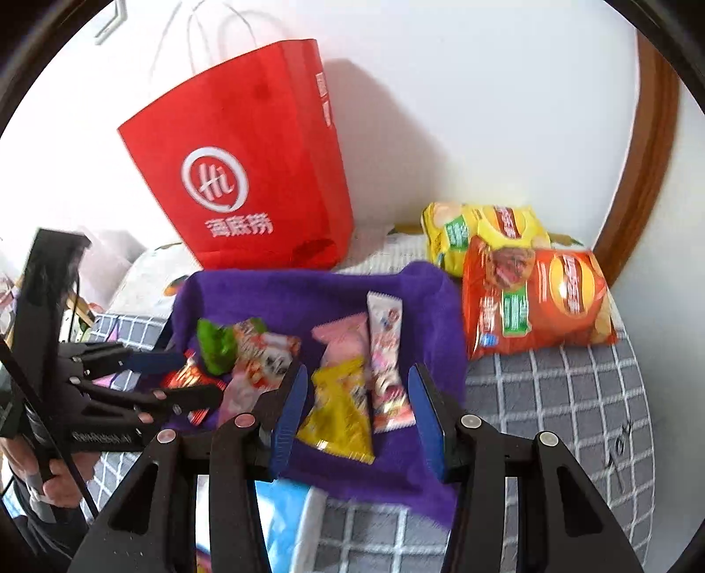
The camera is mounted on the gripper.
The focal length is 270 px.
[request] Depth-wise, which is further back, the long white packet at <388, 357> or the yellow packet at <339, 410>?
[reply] The long white packet.
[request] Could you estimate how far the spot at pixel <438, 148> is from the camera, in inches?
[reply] 11.9 inches.
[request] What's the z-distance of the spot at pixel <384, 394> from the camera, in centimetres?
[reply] 21.6 centimetres.
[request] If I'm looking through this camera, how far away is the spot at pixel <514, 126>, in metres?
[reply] 0.253 metres.
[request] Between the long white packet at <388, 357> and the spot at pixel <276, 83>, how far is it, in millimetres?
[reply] 249 millimetres.
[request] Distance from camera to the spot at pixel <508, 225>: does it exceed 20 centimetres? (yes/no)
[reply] Yes.
